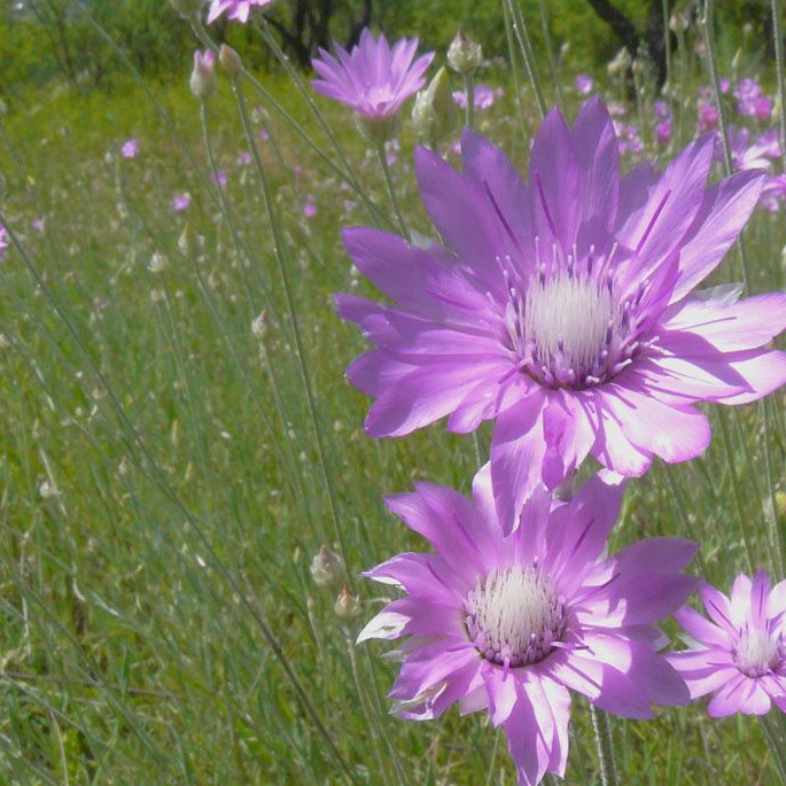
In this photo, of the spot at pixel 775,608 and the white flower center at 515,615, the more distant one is the spot at pixel 775,608.
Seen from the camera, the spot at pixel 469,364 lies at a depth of 14.1 cm.
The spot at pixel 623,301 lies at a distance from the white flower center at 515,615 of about 3.7 cm.
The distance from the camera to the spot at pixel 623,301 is 14.7 cm.
